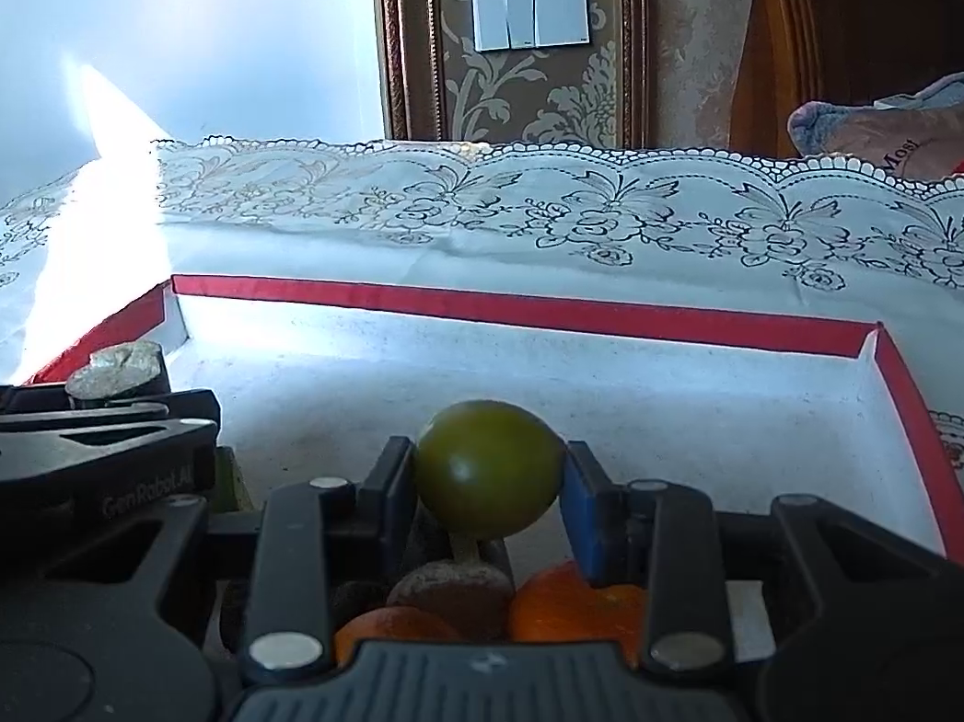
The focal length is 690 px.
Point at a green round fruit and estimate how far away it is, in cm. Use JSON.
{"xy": [489, 462], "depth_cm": 12.9}
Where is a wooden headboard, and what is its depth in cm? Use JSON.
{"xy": [867, 5], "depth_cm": 107.6}
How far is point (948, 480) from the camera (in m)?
0.159
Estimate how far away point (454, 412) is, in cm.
14.0
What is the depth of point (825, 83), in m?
1.033
